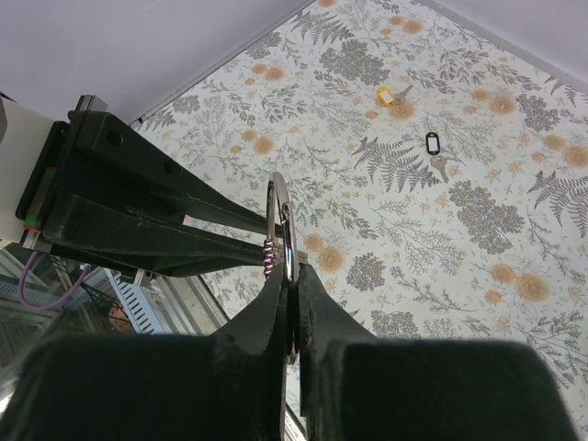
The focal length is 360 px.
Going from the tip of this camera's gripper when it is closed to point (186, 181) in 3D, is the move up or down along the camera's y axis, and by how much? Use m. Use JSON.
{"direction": "up", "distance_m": 0.042}

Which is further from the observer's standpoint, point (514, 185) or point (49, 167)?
point (514, 185)

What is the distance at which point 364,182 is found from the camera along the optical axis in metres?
0.616

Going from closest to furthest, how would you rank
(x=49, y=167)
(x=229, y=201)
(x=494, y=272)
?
(x=49, y=167) < (x=229, y=201) < (x=494, y=272)

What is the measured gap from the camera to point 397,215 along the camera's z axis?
581 millimetres

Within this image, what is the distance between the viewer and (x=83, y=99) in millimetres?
180

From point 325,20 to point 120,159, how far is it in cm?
76.8

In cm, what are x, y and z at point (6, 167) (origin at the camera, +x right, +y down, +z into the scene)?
(-12.7, -2.5, 15.6)

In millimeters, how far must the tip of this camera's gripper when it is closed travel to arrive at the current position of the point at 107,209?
93

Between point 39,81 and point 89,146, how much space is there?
26.49 inches

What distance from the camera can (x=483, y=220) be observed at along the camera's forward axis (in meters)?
0.554

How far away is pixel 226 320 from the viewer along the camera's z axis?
0.562 metres

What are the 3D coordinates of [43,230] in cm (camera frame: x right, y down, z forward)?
(-11.3, 0.2, 15.8)

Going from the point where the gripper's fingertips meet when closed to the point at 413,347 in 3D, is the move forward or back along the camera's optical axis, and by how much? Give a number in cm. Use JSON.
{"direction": "back", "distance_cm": 11.5}

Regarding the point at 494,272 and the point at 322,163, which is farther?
the point at 322,163

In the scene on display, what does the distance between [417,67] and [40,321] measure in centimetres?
96.5

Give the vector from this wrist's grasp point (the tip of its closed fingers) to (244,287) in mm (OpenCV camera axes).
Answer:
(-83, 82, 429)

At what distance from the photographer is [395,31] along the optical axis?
745 millimetres

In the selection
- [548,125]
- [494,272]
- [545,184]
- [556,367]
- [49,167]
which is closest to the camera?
[49,167]

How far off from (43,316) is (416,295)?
790mm

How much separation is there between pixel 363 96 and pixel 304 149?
0.524ft

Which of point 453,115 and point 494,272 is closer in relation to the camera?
point 494,272

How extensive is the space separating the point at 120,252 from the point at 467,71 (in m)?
0.712

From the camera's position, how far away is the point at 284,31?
0.806 m

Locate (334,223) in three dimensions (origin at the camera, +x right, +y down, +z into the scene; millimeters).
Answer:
(62, -1, 595)

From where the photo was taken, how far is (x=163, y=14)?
71.1cm

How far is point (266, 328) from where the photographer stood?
3.19 inches
